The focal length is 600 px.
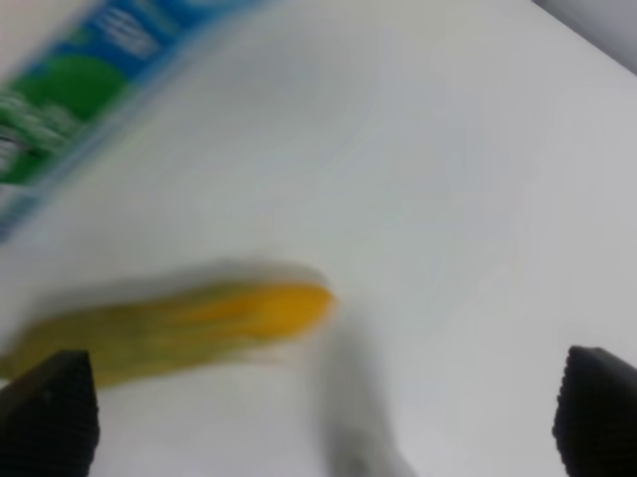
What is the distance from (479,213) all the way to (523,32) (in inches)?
5.22

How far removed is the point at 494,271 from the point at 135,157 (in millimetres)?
249

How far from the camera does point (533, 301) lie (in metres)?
0.408

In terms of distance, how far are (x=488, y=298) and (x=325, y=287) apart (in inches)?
4.33

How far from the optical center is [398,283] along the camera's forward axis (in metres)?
0.400

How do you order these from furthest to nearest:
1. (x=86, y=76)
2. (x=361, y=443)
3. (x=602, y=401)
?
(x=361, y=443) → (x=86, y=76) → (x=602, y=401)

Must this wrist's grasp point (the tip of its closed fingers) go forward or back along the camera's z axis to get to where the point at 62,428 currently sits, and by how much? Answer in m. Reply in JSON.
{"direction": "back", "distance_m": 0.023}

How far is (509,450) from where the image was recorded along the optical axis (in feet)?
1.304

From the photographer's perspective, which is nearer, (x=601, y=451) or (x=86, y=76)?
(x=601, y=451)

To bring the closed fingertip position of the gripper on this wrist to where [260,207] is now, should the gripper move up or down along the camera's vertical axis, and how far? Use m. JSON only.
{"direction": "up", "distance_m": 0.054}

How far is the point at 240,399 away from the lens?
1.255ft

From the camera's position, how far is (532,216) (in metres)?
0.413

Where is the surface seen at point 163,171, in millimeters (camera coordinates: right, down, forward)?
(-99, -46, 390)

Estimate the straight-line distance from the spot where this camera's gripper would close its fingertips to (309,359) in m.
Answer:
0.273

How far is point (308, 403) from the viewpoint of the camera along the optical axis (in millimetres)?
387

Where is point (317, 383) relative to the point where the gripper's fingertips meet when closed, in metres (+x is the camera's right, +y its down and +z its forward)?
(-0.004, 0.061, 0.269)

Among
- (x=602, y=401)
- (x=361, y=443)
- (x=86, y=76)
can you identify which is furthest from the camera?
(x=361, y=443)

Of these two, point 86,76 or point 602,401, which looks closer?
point 602,401

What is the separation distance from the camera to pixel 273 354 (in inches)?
15.24

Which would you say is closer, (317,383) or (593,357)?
(593,357)

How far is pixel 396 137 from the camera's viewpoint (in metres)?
0.409

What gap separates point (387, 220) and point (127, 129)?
18.0cm

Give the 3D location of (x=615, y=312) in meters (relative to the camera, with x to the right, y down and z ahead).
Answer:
(0.204, 0.048, 0.413)

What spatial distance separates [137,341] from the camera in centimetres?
35.6

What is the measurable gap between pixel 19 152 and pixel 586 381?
0.319 meters

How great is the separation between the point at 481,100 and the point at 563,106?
0.193 ft

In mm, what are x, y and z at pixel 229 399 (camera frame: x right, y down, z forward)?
(-55, 100, 382)
